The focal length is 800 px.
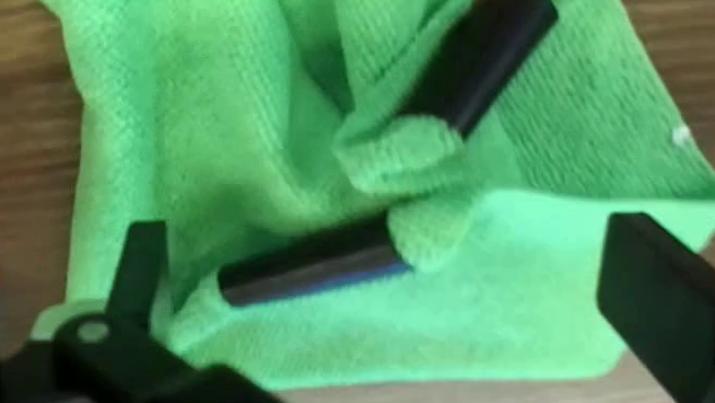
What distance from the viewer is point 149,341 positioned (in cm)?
11.1

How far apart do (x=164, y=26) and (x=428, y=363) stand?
125 millimetres

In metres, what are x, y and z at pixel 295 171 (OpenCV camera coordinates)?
(-0.017, -0.008, 0.216)

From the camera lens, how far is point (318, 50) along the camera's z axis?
8.53 inches

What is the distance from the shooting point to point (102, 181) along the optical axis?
0.214 m

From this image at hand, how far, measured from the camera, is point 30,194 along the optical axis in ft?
0.754

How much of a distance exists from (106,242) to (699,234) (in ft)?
0.540

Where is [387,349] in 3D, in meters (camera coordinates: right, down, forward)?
(0.008, 0.044, 0.245)

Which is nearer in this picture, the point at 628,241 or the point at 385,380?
the point at 628,241

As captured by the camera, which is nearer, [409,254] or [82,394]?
[82,394]

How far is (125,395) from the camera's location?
96 millimetres

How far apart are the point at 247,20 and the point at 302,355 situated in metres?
0.100

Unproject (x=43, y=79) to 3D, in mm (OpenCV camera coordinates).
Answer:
(-89, -35, 218)

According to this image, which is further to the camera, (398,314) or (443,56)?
(398,314)

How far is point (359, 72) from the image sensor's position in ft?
0.677

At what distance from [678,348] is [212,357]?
0.136 metres

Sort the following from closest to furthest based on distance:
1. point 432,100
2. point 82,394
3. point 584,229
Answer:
point 82,394 → point 432,100 → point 584,229

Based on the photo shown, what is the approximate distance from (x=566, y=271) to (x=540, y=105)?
0.049m

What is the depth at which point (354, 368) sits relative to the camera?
0.803ft

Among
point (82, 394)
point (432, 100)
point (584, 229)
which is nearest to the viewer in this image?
point (82, 394)

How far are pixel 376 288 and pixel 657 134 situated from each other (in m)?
0.088

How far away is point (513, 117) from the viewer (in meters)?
0.228

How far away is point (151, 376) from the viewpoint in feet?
0.326
